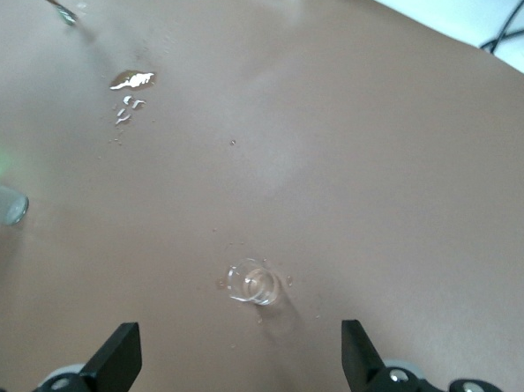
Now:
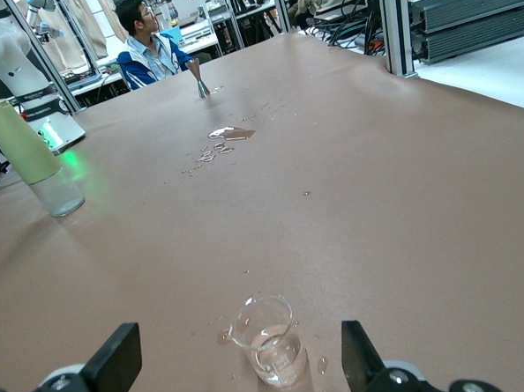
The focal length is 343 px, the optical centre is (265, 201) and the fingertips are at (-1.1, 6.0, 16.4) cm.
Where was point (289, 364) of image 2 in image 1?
[271, 291]
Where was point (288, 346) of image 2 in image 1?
[265, 278]
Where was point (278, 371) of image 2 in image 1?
[266, 297]
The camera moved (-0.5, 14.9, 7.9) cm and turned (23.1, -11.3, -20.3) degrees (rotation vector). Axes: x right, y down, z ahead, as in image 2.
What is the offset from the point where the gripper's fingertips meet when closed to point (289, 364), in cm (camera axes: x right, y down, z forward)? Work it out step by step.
Same point in image 1: (271, 291)
Lens distortion: small
Corrected for the turn = (271, 291) rotated by (-23.1, 11.3, 20.3) degrees = (280, 476)
Parallax in y = 476 − 364 = 112 px
Pixels from centre = 476 − 201 = 275 px
Depth = (focal length × move down − pixels from centre × move ahead) / parallax = (343 × 14.9 − 275 × 7.9) / 112 = (5110.7 − 2172.5) / 112 = 2938.2 / 112 = 26.2 cm
Right of the camera ≈ 1.9 cm
Down from the camera ≈ 12.6 cm
From the fingertips = (right, down, depth) − fingertips = (1.9, 12.6, 26.2) − (-1.1, 6.0, 16.4) = (3.0, 6.6, 9.8) cm
If I closed now, would that point be between the fingertips? no
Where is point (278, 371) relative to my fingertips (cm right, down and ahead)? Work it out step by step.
Same point in image 1: (266, 297)
Lens distortion: small
Corrected for the turn = (266, 297) rotated by (-23.1, 11.3, 20.3) degrees = (271, 481)
Parallax in y = 481 − 371 = 110 px
Pixels from centre = 481 − 201 = 280 px
Depth = (focal length × move down − pixels from centre × move ahead) / parallax = (343 × 14.9 − 280 × 7.9) / 110 = (5110.7 − 2212) / 110 = 2898.7 / 110 = 26.4 cm
Right of the camera = (x − centre x) × depth / focal length = (278 − 265) × 26.4 / 343 = 1.0 cm
Down from the camera = (y − centre y) × depth / focal length = (371 − 201) × 26.4 / 343 = 13.1 cm
From the fingertips = (right, down, depth) − fingertips = (1.0, 13.1, 26.4) − (-1.1, 6.0, 16.4) = (2.1, 7.1, 10.0) cm
If I closed now, would that point be between the fingertips? no
